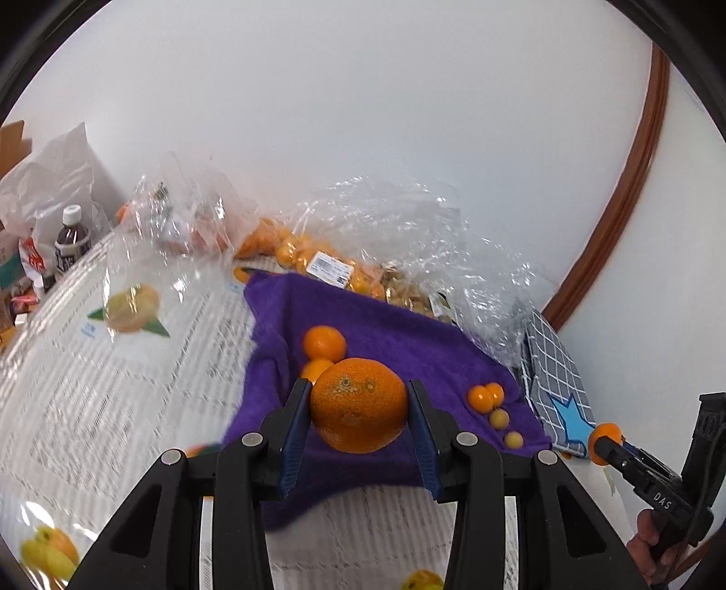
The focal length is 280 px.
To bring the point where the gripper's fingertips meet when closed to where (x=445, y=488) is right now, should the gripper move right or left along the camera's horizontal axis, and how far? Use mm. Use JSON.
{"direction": "right", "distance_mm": 24}

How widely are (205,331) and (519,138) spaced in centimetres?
60.7

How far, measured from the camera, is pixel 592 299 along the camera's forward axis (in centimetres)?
56.8

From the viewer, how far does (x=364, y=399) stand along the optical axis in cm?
10.2

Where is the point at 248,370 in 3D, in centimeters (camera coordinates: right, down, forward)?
(-8.1, 4.1, 19.1)

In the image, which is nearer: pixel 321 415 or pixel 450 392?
pixel 321 415

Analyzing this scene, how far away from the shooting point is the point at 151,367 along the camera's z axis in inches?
6.85

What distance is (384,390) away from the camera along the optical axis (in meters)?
0.105

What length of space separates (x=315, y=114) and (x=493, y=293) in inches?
15.99

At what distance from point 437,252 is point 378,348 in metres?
0.204

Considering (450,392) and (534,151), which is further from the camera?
(534,151)

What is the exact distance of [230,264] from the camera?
0.326 m

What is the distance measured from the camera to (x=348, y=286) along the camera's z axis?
1.258 feet

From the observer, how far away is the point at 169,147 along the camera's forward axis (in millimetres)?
321

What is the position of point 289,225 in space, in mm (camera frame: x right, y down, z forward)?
(-99, -129, 378)

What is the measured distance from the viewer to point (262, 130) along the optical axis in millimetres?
347

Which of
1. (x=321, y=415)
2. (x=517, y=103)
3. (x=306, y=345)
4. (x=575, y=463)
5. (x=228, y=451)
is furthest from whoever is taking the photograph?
(x=517, y=103)

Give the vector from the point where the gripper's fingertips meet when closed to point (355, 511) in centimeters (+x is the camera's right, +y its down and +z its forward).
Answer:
(-0.2, 10.8, 3.6)

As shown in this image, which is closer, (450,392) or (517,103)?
(450,392)

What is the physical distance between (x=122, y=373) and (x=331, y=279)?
0.283m

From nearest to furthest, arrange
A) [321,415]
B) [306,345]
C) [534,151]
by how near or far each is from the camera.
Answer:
[321,415], [306,345], [534,151]

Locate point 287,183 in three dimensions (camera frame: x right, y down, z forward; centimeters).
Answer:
(-11.4, -21.2, 40.4)

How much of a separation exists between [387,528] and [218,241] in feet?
1.078

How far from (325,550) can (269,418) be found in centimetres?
12.6

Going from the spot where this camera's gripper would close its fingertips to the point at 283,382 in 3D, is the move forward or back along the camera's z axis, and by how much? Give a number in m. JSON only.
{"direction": "forward", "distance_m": 0.073}

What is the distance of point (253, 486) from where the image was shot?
61 mm

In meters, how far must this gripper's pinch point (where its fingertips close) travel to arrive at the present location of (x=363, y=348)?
0.185
